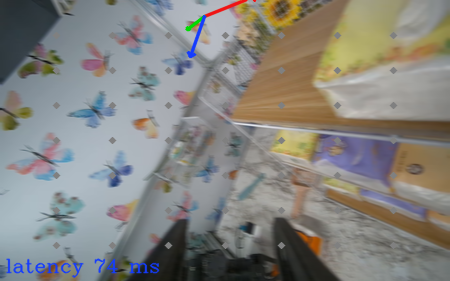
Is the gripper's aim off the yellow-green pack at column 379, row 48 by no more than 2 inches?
no
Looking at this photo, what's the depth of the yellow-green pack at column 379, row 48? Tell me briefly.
3.3 inches from the camera.
